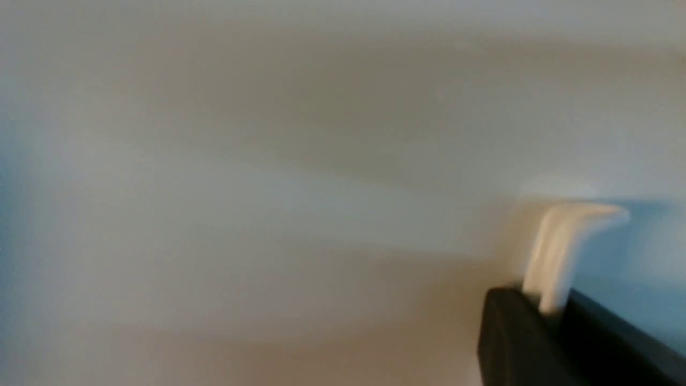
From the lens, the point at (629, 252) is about 10.9 cm away.
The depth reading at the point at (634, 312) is 11.4 cm.
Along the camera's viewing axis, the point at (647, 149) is 10.0 cm out.
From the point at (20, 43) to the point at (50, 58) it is 0.7 cm.
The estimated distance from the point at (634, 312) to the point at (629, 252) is 1.6 cm.
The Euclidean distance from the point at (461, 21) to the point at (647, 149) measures 4.7 cm.
